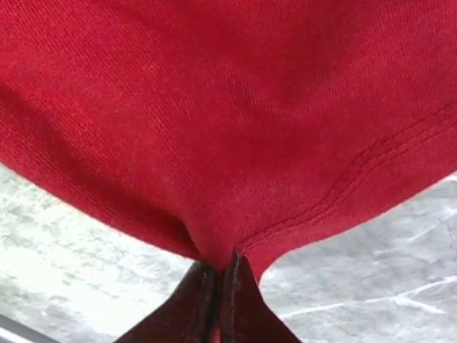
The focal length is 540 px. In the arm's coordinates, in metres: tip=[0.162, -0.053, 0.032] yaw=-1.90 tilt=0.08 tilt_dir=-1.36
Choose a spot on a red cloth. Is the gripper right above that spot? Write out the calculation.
Red cloth: pixel (225, 63)
Spot straight below the gripper: (220, 240)
Gap right in the image ≈ 0.004 m
Gap up in the image ≈ 0.048 m
Image right, in the arm's axes = (cos(yaw), sin(yaw)) = (cos(-1.90), sin(-1.90)) = (-0.323, -0.946)
Image up, in the arm's axes = (-sin(yaw), cos(yaw)) = (0.946, -0.323)
Move = gap right * image right + gap up * image up = 0.004 * (-0.323, -0.946) + 0.048 * (0.946, -0.323) = (0.044, -0.019) m
Target = tip + move = (0.162, -0.053) + (0.044, -0.019) = (0.206, -0.072) m
Length of the move = sqrt(0.044^2 + (-0.019)^2) = 0.048 m
Lined up (within 0.02 m)? 0.048 >= 0.02, so no
